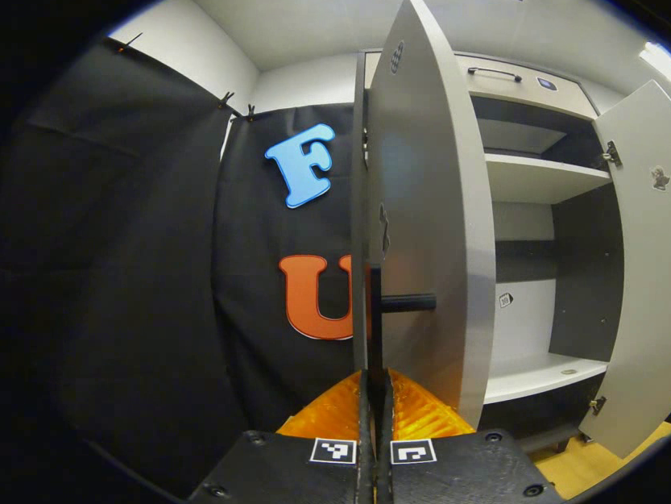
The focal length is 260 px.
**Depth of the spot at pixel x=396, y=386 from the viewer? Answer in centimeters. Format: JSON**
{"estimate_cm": 11.1}

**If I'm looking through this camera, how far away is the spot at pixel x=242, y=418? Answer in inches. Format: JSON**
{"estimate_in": 29.4}

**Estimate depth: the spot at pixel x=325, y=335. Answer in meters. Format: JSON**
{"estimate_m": 0.714}

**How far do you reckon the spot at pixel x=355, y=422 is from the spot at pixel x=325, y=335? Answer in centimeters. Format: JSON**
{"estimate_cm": 66.3}

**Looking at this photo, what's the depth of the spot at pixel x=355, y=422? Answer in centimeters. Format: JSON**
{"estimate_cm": 8.3}

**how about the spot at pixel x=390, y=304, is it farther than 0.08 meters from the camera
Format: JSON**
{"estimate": true}

